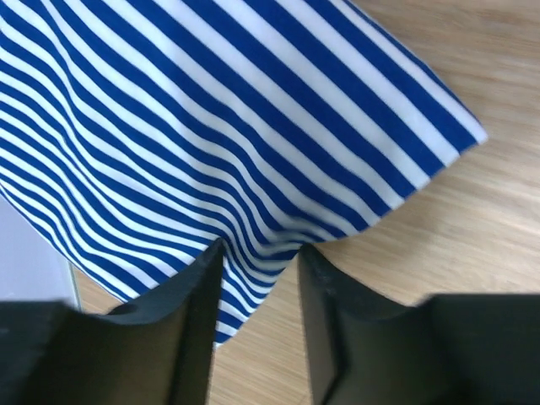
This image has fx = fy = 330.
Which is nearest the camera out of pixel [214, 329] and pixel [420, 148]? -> pixel [420, 148]
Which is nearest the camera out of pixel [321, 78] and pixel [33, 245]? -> pixel [321, 78]
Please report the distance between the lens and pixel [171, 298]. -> about 3.2 inches
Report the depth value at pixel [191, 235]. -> about 5.9 inches
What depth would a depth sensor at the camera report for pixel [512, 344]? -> about 1.2 inches
